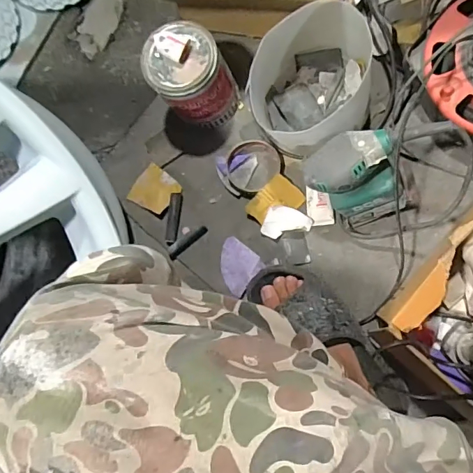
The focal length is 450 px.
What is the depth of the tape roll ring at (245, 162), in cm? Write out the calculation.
Edge pixels: (253, 139), (253, 196)
Real span: about 8.6 cm
Span in pixels = 196 - 139 = 57 px
Distance = focal length * real span / span in pixels = 450 * 8.6 / 57 = 67.9 cm
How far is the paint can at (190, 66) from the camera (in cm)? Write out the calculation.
Edge pixels: (162, 25), (214, 126)
Real span: about 16.5 cm
Span in pixels = sqrt((214 - 162)^2 + (126 - 25)^2) = 114 px
Distance = focal length * real span / span in pixels = 450 * 16.5 / 114 = 65.1 cm
